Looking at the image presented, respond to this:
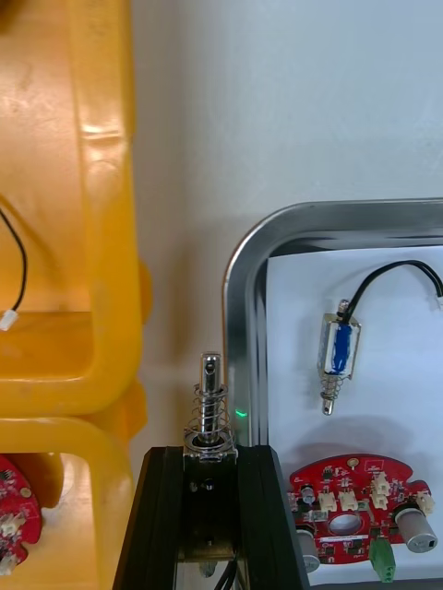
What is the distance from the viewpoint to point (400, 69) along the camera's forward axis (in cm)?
16.6

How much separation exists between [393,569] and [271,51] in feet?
0.916

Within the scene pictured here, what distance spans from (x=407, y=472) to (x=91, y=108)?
22.3 cm

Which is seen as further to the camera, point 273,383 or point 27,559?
point 27,559

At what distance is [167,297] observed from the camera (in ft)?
0.614

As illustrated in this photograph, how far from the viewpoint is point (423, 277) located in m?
0.184

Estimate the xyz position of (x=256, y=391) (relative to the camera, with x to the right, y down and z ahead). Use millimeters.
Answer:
(21, 51, 176)

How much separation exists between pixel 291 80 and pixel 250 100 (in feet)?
0.067

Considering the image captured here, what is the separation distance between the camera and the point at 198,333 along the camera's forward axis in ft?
0.626

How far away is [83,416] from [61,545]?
14.3cm

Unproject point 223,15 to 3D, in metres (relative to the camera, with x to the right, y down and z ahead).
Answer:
(0.005, -0.122, 0.161)

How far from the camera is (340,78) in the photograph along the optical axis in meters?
0.167

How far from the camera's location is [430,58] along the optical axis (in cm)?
16.6

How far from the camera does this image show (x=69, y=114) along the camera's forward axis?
16.7 centimetres

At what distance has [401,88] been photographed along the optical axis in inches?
6.61

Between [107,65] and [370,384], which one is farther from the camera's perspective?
[370,384]

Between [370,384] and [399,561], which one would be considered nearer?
[370,384]

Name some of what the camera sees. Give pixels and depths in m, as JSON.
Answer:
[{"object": "metal tray", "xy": [242, 277], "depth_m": 0.155}]
